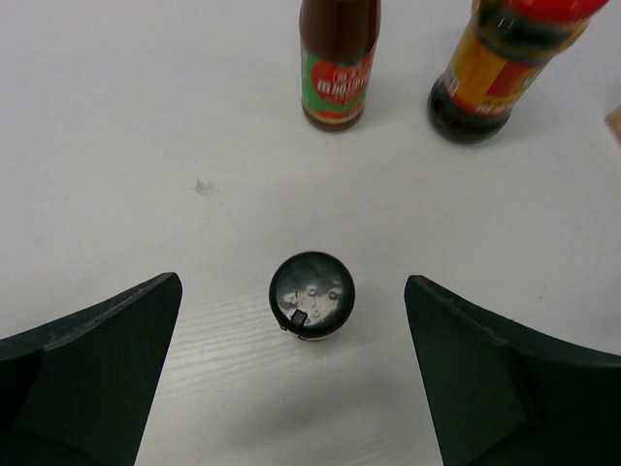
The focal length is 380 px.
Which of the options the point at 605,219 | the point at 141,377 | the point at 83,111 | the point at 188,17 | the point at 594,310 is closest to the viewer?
the point at 141,377

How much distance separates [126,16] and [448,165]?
332 mm

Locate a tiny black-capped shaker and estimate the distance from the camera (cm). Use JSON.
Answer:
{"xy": [311, 294], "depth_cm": 17.5}

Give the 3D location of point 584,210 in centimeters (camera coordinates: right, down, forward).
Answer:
(22.2, -2.4, 29.9)

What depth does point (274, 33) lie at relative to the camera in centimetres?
35.4

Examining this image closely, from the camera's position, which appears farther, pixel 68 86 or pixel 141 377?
pixel 68 86

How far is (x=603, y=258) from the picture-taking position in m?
0.287

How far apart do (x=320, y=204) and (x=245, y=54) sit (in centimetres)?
16.3

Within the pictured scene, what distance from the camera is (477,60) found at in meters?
0.243

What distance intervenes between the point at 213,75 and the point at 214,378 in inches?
10.11

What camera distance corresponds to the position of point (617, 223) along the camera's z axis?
296 mm

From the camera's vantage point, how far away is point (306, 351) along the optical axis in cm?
26.7

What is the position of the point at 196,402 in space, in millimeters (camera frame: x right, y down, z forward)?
(-75, 111, 257)

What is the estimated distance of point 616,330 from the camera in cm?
27.1

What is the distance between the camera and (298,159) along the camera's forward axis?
31.3 cm

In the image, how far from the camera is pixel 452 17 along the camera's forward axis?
0.359 meters

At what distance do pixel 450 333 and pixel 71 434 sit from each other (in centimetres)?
9.6

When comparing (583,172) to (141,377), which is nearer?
(141,377)
